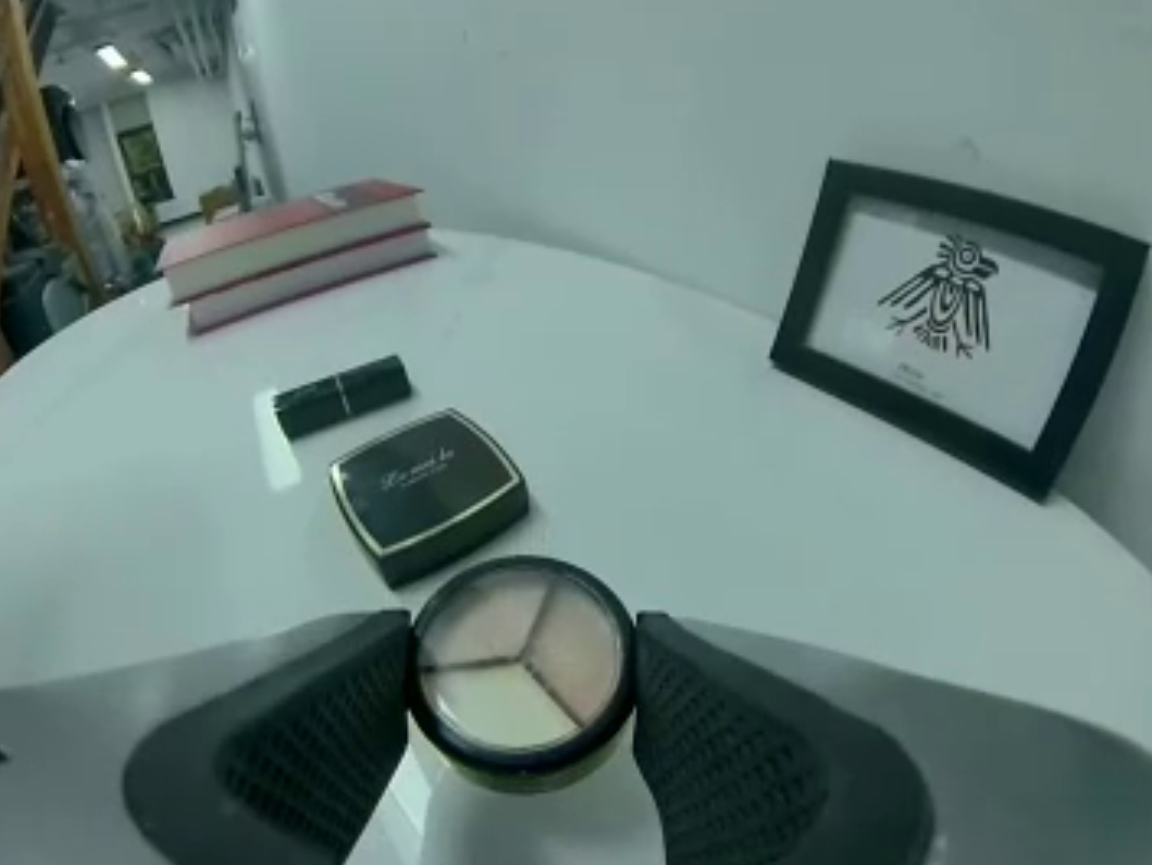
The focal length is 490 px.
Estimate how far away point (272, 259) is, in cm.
41.1
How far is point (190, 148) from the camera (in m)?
3.977
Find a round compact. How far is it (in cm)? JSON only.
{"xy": [520, 677], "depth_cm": 9.7}
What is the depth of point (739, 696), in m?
0.068
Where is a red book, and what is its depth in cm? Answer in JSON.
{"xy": [259, 243], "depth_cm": 39.9}
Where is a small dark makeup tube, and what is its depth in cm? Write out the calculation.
Pixel: (380, 380)
Opposite edges: (280, 418), (406, 376)
Span in pixels = √((406 - 280)² + (418 - 376)²) = 133 px
Real span ≈ 7.2 cm
Distance = focal length × real span / span in pixels = 490 × 7.2 / 133 = 26.5 cm
